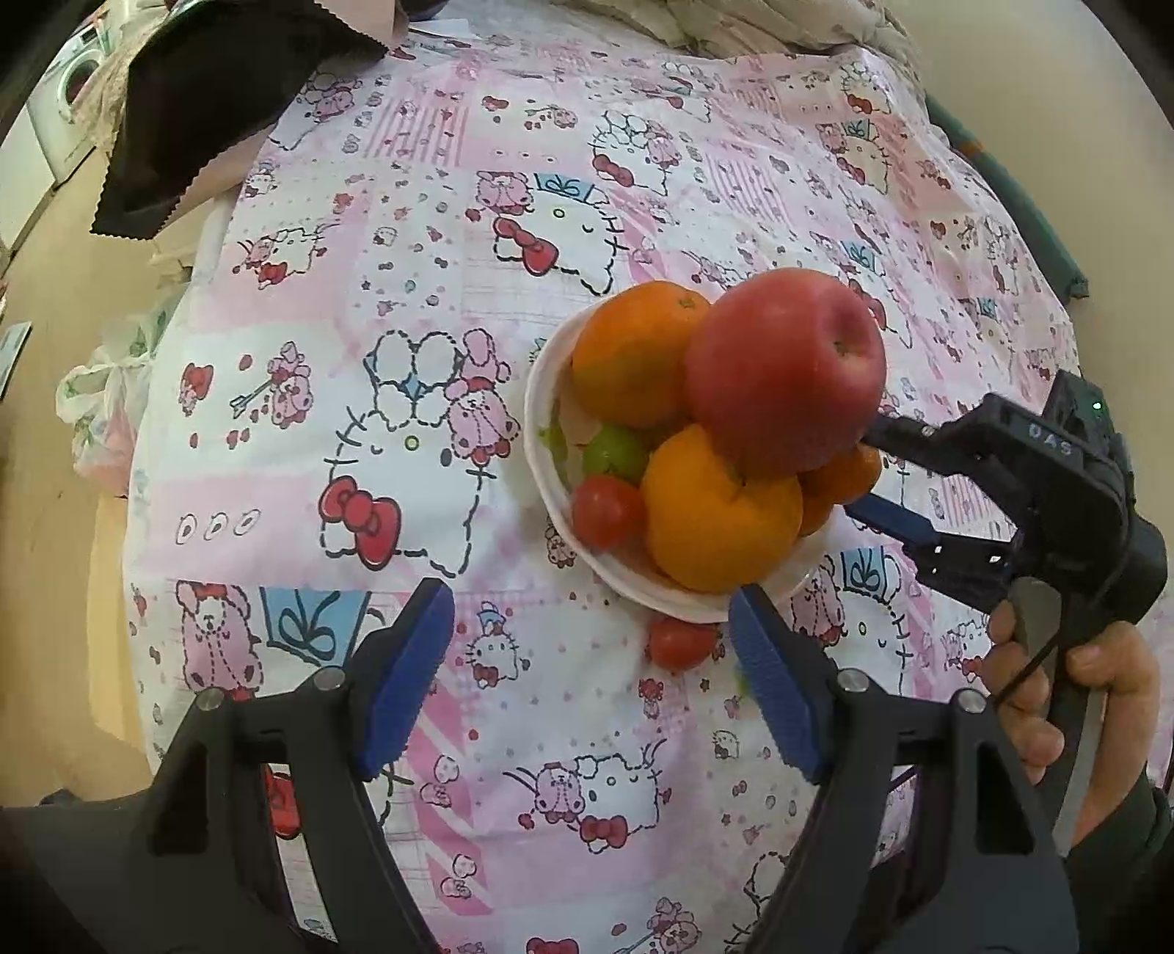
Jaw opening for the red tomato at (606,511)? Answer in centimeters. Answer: 3.2 cm.
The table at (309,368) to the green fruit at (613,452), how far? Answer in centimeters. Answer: 17.2 cm.
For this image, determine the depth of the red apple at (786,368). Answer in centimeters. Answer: 13.6 cm.
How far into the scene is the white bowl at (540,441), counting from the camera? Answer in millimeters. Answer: 215 mm.
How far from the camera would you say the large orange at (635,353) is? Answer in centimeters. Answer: 19.7 cm.
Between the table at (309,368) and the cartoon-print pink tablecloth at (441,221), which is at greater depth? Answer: The cartoon-print pink tablecloth.
